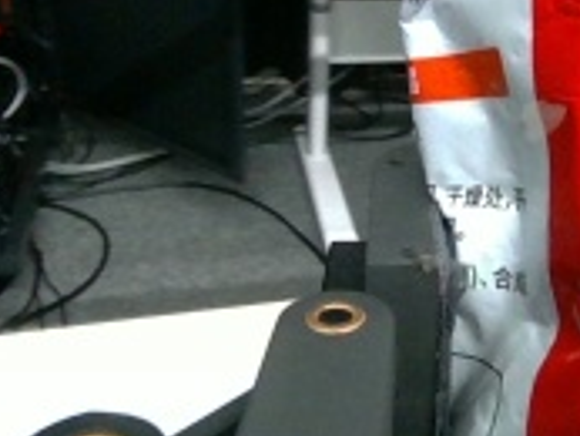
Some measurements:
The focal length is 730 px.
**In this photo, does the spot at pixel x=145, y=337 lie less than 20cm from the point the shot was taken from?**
No

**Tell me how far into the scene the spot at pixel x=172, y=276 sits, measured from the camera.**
~143.3cm

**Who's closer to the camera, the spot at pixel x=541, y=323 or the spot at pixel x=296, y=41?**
The spot at pixel x=541, y=323

